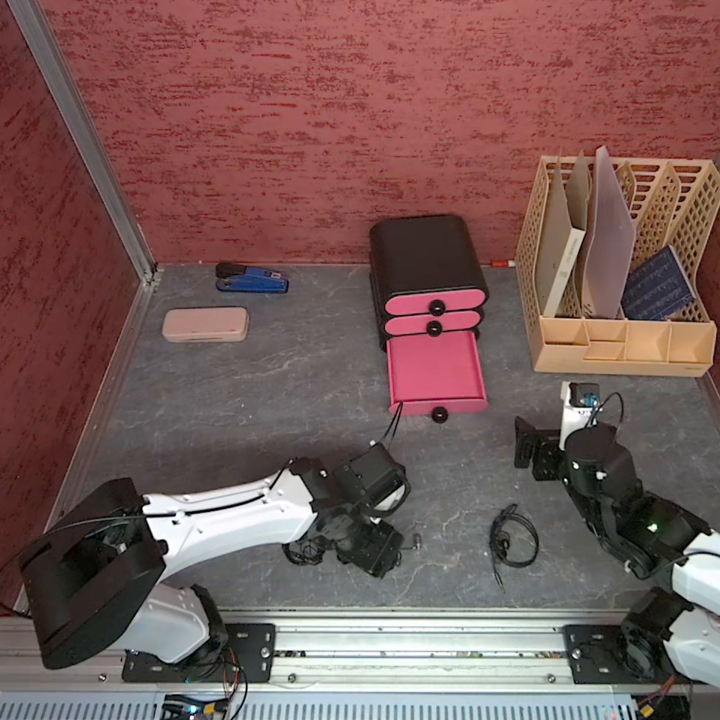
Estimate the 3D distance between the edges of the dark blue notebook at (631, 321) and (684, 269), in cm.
13.2
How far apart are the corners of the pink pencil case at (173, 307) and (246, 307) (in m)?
0.150
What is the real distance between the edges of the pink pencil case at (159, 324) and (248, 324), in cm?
18.0
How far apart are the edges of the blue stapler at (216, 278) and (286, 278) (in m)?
0.153
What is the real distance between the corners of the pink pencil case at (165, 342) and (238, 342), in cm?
14.8
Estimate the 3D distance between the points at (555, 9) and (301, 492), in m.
0.794
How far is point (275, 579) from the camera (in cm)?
81.9
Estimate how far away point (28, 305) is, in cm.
86.3
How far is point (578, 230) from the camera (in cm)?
87.2
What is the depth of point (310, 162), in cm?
105.8
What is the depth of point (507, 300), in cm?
118.1
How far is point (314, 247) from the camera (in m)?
1.237
